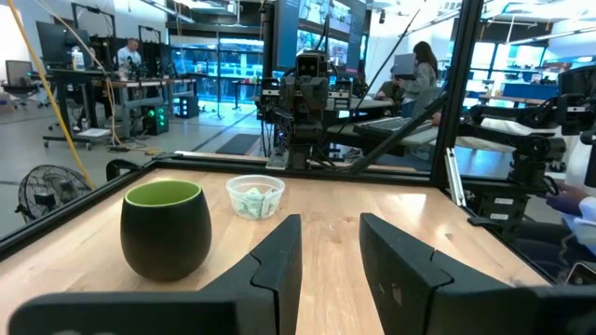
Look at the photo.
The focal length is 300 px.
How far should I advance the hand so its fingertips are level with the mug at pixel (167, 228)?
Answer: approximately 187 mm
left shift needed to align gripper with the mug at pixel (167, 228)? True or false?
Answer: true
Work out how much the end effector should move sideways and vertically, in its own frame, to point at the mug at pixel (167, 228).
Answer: left 155 mm, down 115 mm
